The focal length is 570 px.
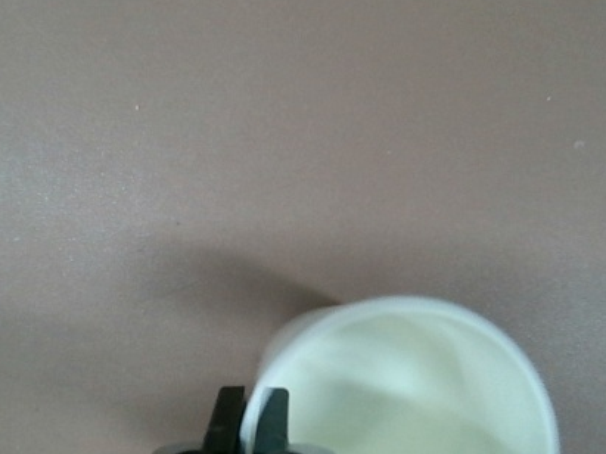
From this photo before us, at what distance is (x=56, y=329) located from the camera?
8.38 inches

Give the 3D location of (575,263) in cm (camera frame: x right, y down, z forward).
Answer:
(11.0, 1.5, 23.3)

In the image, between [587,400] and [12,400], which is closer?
[12,400]

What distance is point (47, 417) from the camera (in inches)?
8.32

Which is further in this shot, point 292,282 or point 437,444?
point 292,282

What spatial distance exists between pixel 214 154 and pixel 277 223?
3.6cm

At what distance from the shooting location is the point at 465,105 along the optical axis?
23.1cm

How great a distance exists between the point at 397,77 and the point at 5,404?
0.196 meters

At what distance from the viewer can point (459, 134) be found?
9.08 inches

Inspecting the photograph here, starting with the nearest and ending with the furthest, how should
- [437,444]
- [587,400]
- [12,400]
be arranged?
[437,444] → [12,400] → [587,400]

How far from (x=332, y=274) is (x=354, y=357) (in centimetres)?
3.3

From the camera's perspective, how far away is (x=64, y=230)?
21.4cm

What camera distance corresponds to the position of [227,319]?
0.219 meters

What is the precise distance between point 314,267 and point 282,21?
0.098m

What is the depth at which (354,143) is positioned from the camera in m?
0.226

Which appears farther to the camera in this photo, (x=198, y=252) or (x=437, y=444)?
(x=198, y=252)

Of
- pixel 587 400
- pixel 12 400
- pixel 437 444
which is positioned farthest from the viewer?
pixel 587 400

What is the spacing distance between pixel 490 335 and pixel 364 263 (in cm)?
6.2

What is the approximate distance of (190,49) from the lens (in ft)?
0.727

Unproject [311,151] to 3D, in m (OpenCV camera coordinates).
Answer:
(0.003, -0.030, 0.225)

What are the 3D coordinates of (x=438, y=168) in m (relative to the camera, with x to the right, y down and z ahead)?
(0.054, -0.023, 0.229)

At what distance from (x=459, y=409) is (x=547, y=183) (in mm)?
103

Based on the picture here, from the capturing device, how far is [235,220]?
0.724 ft
